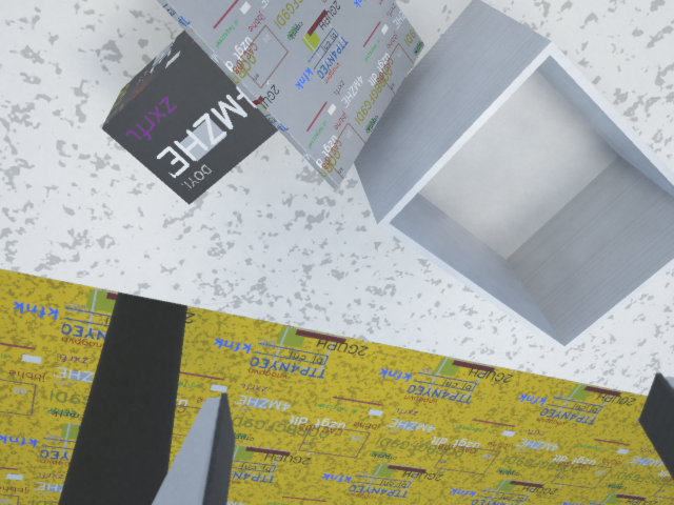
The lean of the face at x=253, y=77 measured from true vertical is 45°.
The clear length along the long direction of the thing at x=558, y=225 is 13.4 centimetres.
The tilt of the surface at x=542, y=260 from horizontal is 90°.
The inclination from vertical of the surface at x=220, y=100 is 90°.
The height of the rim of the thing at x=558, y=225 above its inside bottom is 8.5 centimetres.
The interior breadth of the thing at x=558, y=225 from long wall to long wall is 9.3 centimetres.
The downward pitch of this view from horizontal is 56°.
